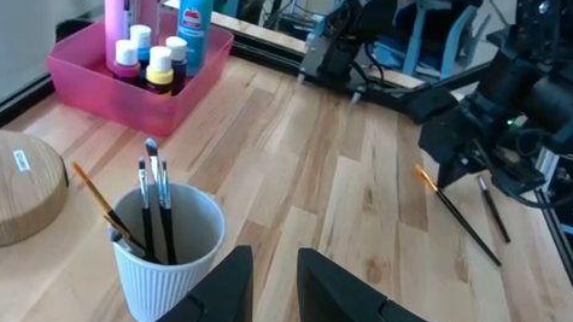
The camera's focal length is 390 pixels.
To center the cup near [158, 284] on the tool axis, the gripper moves 6.7 cm left and 8.9 cm down.
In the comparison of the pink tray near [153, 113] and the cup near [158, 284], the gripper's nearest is the cup.
